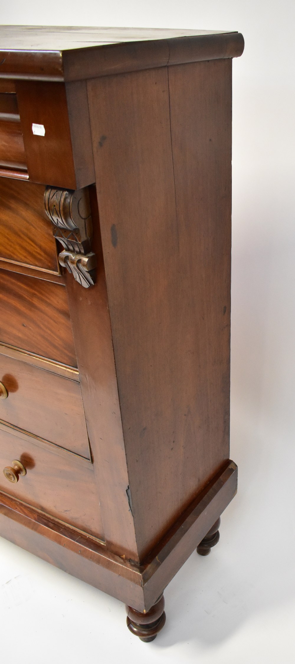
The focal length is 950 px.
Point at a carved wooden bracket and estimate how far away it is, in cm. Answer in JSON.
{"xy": [72, 230], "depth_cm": 168.6}
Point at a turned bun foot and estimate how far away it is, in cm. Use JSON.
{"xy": [146, 621], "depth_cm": 209.8}
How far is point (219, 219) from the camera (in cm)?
204.6
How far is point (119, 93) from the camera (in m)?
1.656
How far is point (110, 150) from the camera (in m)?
1.667
